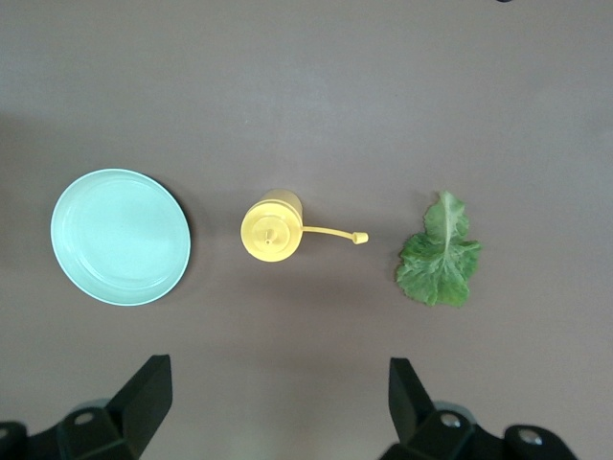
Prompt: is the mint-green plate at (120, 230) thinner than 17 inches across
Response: yes

